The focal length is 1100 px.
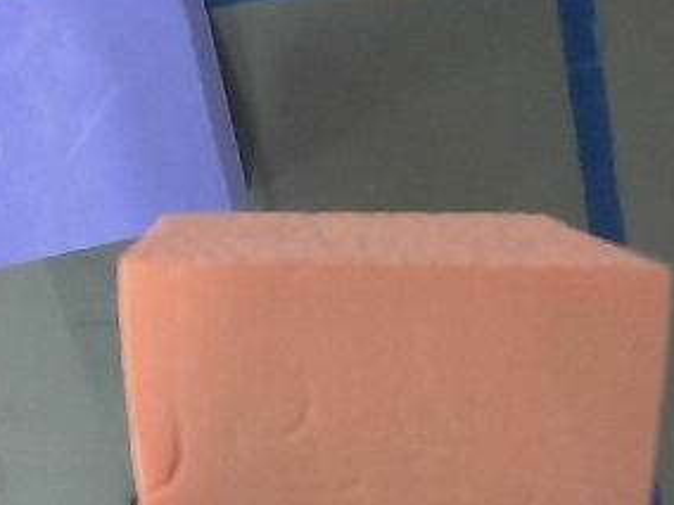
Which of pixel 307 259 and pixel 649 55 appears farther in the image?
pixel 649 55

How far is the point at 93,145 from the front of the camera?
0.241m

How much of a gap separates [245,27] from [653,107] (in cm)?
11.2

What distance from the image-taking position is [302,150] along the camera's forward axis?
11.82 inches

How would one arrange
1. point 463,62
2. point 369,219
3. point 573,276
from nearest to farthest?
point 573,276, point 369,219, point 463,62

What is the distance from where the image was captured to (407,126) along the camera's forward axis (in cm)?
29.9

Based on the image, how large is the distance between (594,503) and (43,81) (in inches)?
6.41

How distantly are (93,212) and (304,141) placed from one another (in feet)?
0.251

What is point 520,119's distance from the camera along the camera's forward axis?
0.299m

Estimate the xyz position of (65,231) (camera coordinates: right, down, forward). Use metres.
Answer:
(-0.061, -0.005, 0.243)

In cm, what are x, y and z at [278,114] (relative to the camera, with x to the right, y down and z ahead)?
(-1.6, -3.7, 30.0)

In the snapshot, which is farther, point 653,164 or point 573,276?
point 653,164

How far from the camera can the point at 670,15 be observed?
0.298m

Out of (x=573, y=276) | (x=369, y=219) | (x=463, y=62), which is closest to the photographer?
(x=573, y=276)

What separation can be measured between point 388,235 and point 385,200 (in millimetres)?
164

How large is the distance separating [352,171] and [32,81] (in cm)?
9.4

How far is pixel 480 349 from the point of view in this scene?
0.120 meters

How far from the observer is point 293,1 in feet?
0.984

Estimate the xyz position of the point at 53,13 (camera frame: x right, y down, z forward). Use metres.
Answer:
(-0.062, -0.052, 0.238)

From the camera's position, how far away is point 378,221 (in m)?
0.148

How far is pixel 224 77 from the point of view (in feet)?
0.986
